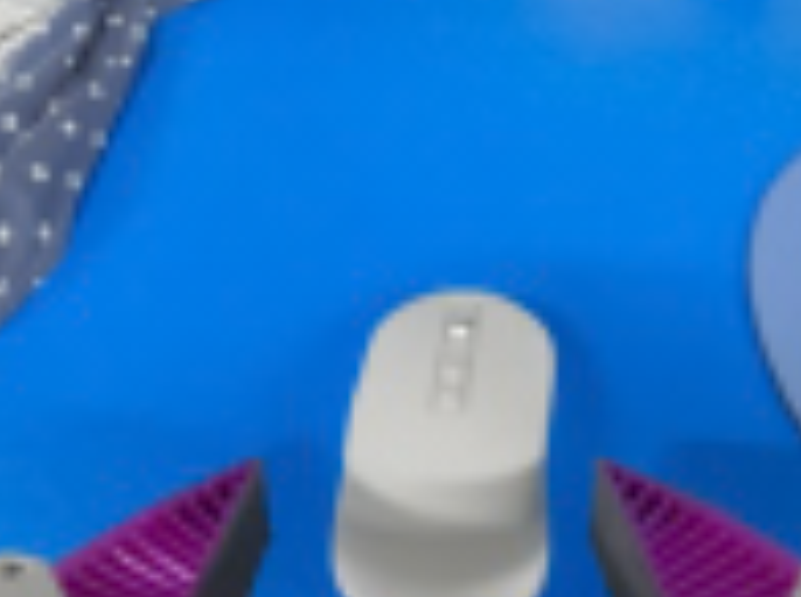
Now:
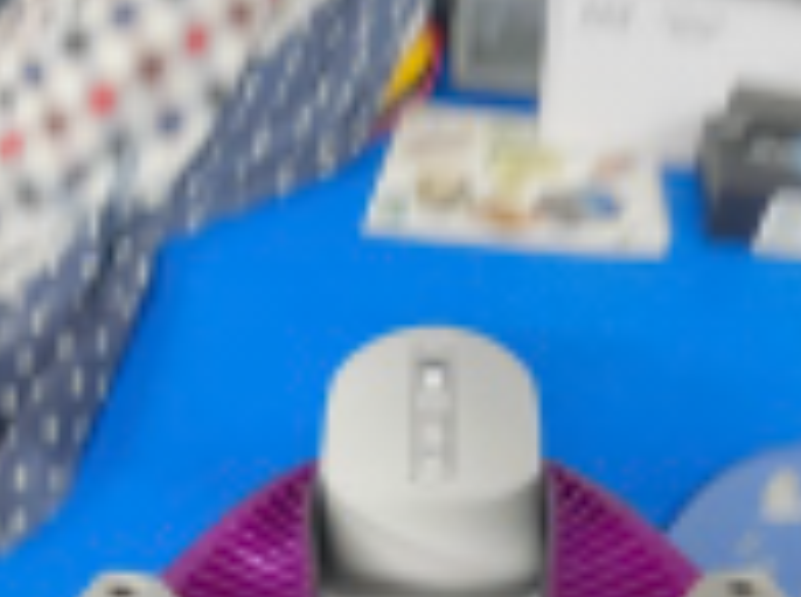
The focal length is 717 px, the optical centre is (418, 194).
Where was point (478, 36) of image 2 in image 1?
out of view
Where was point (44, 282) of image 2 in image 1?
[32, 48]
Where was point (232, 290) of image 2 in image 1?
[236, 43]
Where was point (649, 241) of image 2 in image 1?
out of view
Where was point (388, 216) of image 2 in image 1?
out of view
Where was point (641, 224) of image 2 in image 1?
out of view
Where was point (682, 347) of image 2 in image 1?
[725, 51]
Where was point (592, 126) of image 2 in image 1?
out of view
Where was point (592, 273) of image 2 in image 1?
out of view
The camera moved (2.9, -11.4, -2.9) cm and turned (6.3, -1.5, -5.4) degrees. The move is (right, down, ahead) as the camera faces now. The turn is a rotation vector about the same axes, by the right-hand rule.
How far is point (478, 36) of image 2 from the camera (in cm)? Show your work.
Same point in image 1: out of view, so can't triangulate
Depth ~ 58.5 cm
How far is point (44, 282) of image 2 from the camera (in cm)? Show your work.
Same point in image 1: (32, 48)
Lens distortion: too large to triangulate
Depth ~ 39.4 cm
